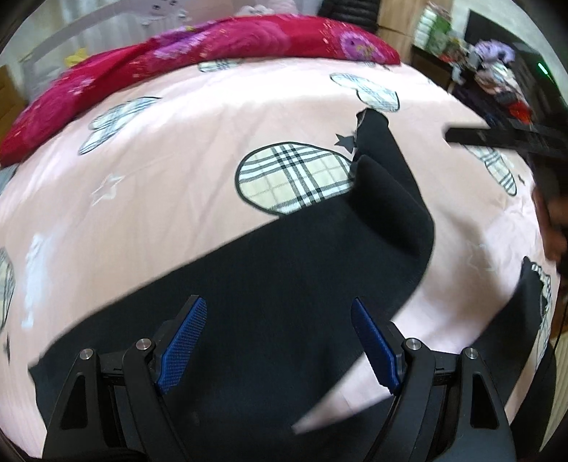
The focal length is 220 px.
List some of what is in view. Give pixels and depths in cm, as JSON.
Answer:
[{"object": "black pants", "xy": [283, 285], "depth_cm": 18.4}]

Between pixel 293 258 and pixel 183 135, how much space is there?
264mm

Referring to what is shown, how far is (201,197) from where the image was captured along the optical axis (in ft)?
0.80

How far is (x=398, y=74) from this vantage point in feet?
2.03

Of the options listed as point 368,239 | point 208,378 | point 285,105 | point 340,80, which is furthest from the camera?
point 340,80

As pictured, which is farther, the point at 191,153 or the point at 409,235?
the point at 191,153

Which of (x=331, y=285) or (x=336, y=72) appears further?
(x=336, y=72)

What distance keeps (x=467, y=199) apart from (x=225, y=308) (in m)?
0.39

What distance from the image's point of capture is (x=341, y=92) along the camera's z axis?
0.43 meters

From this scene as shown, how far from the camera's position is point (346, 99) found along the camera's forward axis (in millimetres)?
412

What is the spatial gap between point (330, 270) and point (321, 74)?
542 mm

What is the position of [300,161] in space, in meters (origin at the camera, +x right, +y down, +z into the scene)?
(0.022, -0.092, 0.285)

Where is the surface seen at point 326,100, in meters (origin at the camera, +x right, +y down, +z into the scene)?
(0.088, -0.265, 0.395)

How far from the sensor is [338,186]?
0.27m

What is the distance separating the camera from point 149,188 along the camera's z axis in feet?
0.81

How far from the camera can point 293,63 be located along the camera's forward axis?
1.694 feet

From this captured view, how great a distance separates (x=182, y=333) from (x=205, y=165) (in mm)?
238

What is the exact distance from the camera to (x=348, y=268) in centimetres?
19.5
